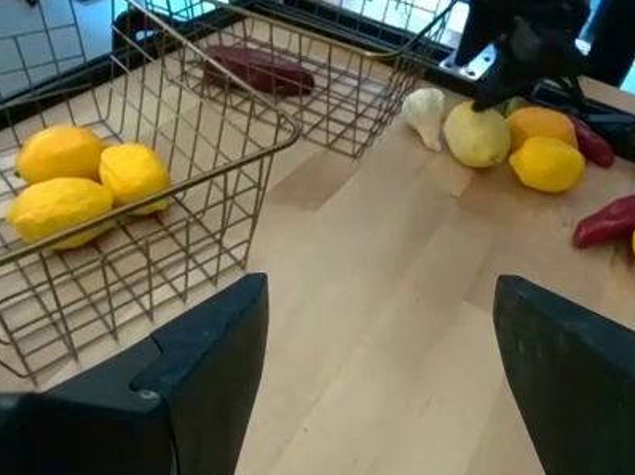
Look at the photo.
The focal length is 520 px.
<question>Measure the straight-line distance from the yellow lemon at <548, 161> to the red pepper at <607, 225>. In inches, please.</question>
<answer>Roughly 3.1 in in a straight line.</answer>
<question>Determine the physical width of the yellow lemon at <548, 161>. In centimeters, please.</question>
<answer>Best guess: 6.2 cm.</answer>
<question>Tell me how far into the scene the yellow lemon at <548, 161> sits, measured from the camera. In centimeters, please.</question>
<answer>Somewhere near 47.9 cm.</answer>
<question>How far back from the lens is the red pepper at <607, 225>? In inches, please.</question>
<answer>17.4 in from the camera.</answer>
